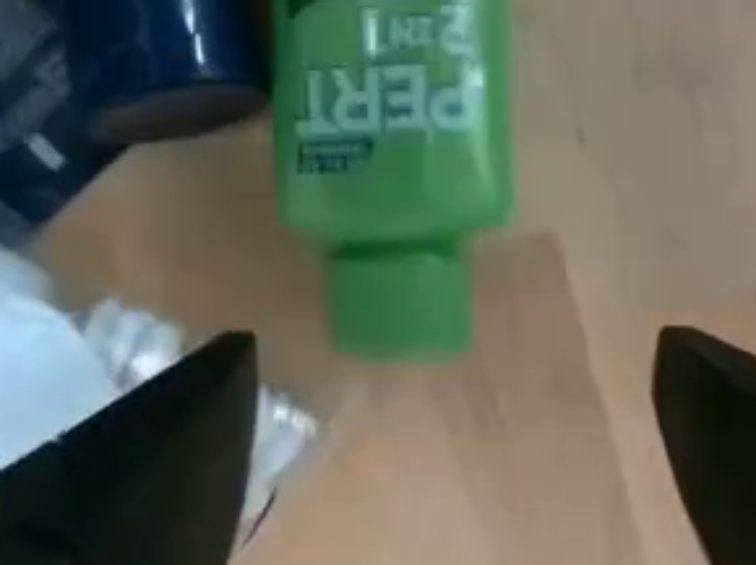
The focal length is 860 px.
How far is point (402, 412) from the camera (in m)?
0.15
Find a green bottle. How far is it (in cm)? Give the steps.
Pixel: (379, 16)
Edge pixels: (275, 64), (505, 57)
Size in the image = √((505 − 275)² + (64 − 57)²) = 230 px
Real size ≈ 3.3 cm
Depth = focal length × real size ÷ size in the image = 860 × 3.3 ÷ 230 = 12.3 cm
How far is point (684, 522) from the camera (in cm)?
14.8
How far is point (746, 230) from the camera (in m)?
0.14
